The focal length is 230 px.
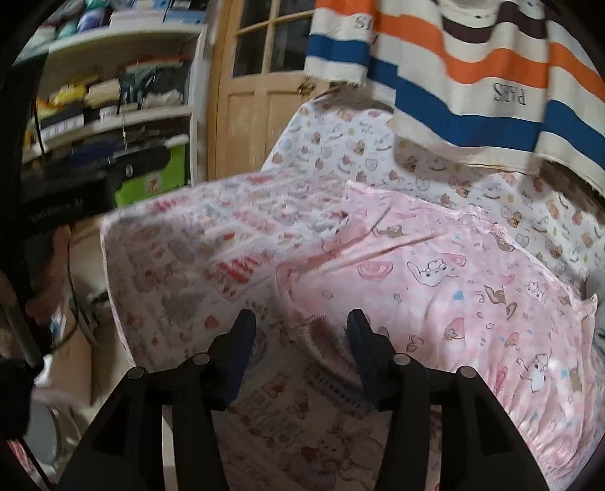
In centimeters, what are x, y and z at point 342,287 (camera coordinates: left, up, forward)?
(-2.9, -2.4, 17.0)

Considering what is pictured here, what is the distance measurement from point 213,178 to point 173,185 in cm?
27.1

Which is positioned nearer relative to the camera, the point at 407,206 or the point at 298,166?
the point at 407,206

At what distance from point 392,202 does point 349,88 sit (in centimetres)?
42.3

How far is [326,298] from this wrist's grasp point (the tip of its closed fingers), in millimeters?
33

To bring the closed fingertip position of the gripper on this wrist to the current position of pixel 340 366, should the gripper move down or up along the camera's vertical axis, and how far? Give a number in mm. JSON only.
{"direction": "down", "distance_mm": 24}

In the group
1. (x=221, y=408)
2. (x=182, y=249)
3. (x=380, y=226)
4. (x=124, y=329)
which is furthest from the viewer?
(x=380, y=226)

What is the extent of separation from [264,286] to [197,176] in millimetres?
1188

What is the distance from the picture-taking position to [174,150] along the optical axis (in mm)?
918

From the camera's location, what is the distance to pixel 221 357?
7.7 cm

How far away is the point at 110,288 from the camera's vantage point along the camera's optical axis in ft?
0.464

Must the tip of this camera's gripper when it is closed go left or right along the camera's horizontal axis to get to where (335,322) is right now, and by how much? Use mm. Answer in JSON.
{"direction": "right", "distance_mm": 19}

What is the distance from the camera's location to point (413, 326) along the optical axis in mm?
143

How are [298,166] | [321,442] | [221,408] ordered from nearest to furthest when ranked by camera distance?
1. [221,408]
2. [321,442]
3. [298,166]

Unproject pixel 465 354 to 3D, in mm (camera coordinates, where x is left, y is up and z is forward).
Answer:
(-100, -61, 108)

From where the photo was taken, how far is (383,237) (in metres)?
0.239

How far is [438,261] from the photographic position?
208 millimetres

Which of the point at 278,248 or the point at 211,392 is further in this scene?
the point at 278,248

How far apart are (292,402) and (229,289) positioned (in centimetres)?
9.1

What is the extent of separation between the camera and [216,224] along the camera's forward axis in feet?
0.782

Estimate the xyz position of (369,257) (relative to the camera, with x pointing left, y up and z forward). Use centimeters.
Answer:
(-6.0, -0.3, 20.6)

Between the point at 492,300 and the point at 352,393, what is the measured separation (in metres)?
0.153

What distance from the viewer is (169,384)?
0.064 meters

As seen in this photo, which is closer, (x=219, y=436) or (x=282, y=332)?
(x=219, y=436)

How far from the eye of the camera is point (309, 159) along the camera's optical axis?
597 millimetres

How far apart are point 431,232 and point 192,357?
288 mm

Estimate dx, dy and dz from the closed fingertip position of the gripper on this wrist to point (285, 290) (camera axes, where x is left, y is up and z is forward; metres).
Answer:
(0.013, 0.012, 0.029)
